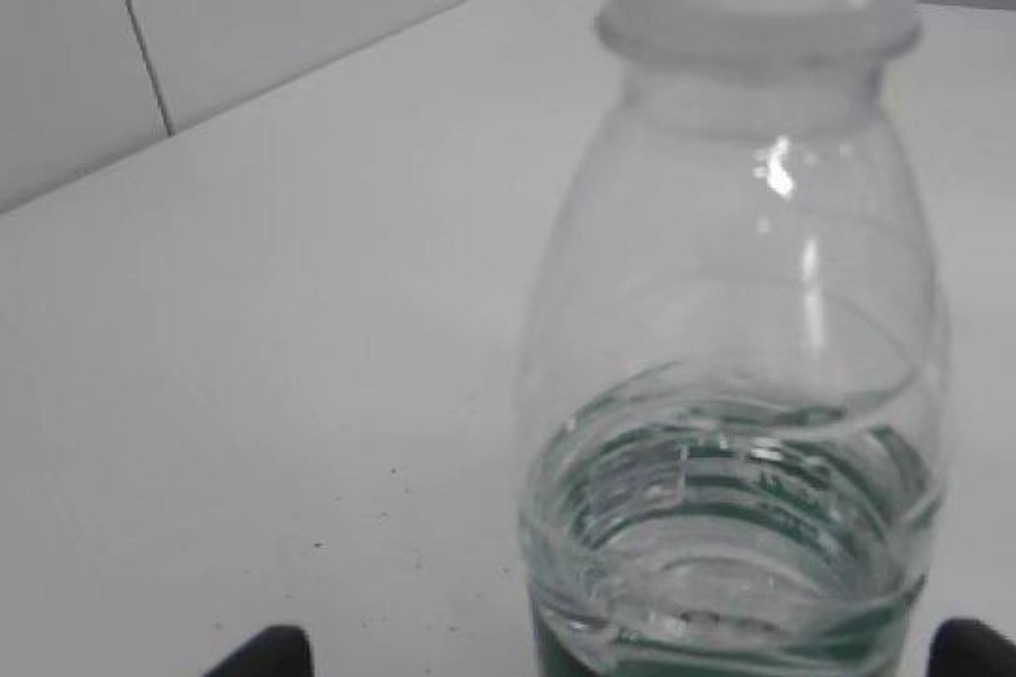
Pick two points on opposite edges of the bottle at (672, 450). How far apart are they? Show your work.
Actual span ~ 12.8 cm
Edge pixels: (518, 450), (945, 450)
Span in pixels = 945 - 518 = 427 px
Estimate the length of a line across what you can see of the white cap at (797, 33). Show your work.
Actual span ~ 20.2 cm
Edge pixels: (600, 33), (917, 33)
Span in pixels = 917 - 600 = 317 px
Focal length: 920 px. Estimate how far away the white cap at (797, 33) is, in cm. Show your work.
Distance from the camera = focal length * actual span / span in pixels = 920 * 20.2 / 317 = 58.6 cm
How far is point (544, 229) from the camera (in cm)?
39.9
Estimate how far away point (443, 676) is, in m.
0.221
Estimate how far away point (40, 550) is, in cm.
25.9
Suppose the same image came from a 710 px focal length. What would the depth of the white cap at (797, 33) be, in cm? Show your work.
Distance from the camera = focal length * actual span / span in pixels = 710 * 20.2 / 317 = 45.2 cm
